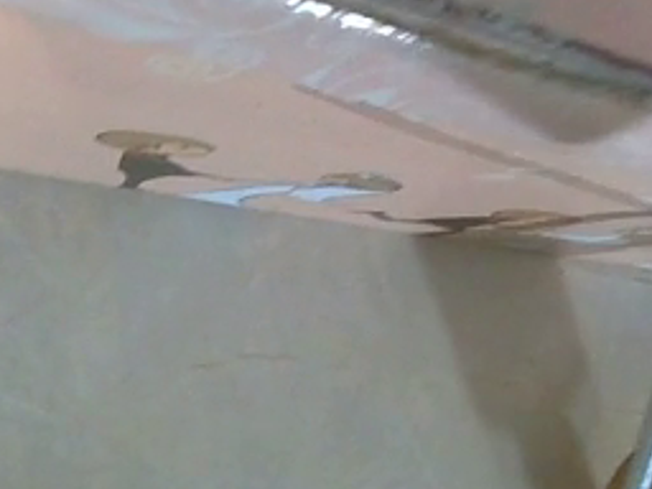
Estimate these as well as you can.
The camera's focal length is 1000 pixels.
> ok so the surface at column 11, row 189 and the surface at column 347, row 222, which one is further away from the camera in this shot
surface at column 347, row 222
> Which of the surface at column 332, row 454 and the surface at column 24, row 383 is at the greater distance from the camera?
surface at column 332, row 454
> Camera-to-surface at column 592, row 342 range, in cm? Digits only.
19.7
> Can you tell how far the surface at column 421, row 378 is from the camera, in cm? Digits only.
17.5
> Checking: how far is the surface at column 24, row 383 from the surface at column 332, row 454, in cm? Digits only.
5.0
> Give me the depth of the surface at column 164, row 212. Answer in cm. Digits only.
15.3
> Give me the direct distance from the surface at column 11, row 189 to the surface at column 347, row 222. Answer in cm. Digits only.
5.5
